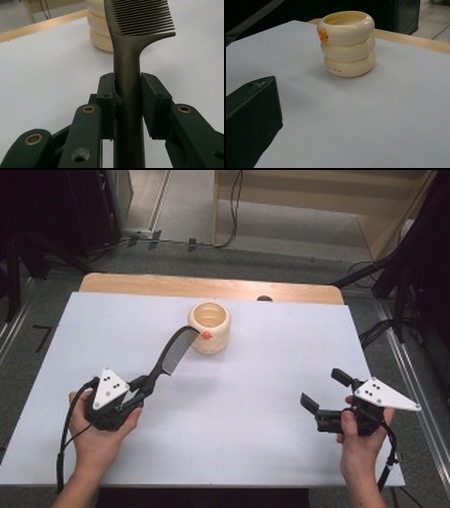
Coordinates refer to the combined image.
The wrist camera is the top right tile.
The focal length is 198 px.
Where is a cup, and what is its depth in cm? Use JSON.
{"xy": [348, 44], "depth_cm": 33.2}
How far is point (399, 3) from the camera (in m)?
1.618
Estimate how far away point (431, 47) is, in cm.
49.5
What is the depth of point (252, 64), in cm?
44.2
